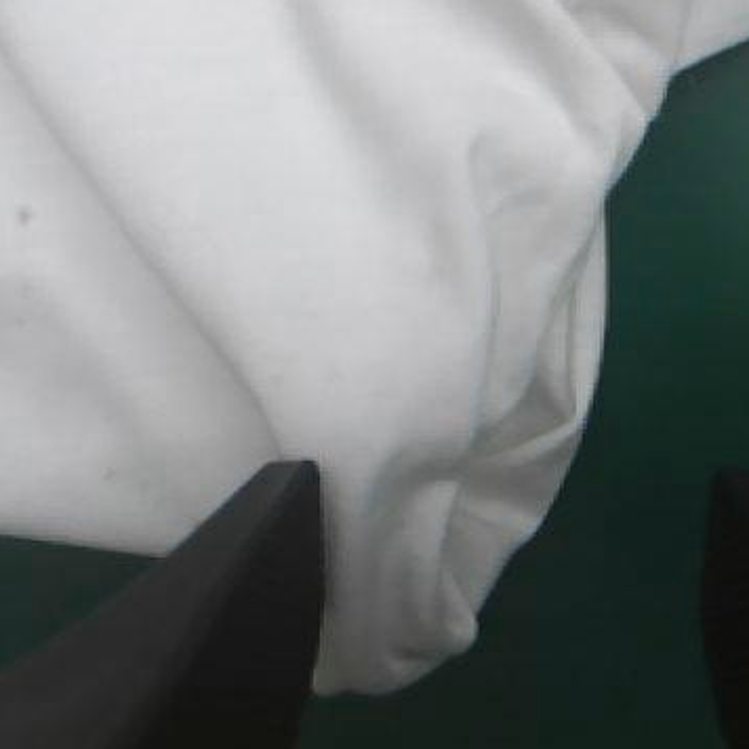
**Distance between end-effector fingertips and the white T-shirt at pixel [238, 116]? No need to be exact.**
about 0.06 m

